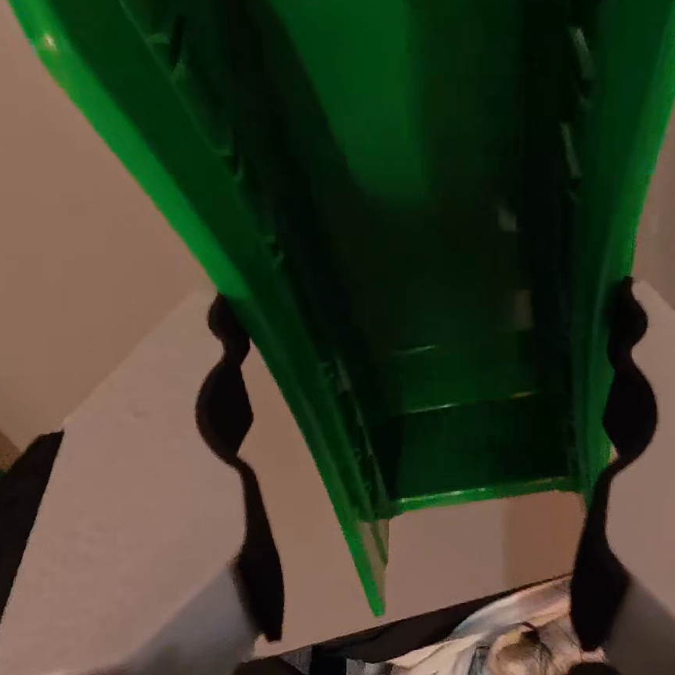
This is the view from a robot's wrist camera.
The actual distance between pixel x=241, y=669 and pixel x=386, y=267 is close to 167 mm.
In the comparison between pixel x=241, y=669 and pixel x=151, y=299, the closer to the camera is pixel x=241, y=669.
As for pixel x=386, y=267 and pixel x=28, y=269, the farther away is pixel x=28, y=269.
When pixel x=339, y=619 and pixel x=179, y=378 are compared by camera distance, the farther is pixel x=339, y=619.
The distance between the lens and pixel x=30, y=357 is 335 mm.
